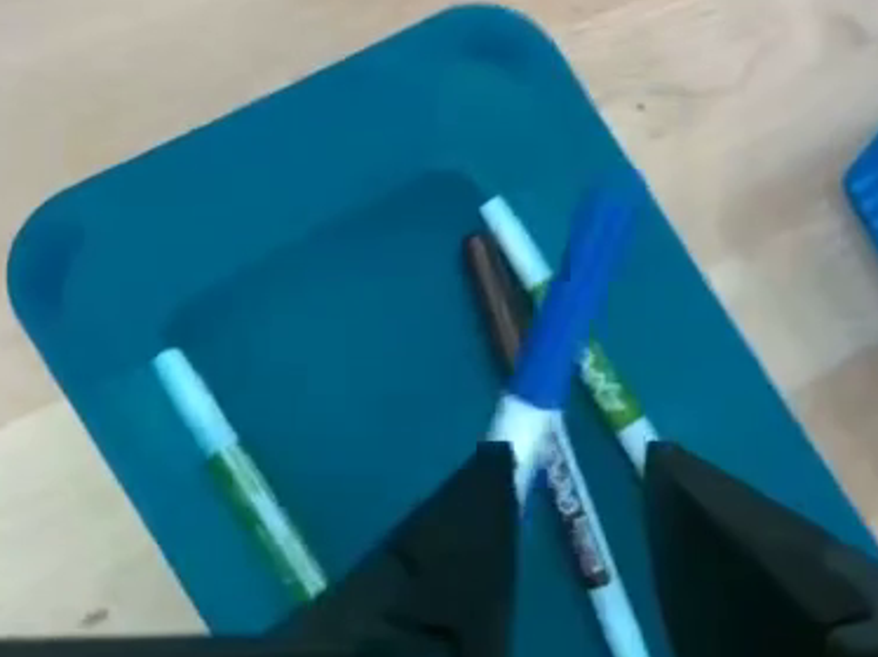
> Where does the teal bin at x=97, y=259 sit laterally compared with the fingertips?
9.5 cm to the left.
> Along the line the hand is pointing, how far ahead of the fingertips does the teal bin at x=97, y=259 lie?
Approximately 5.7 cm.
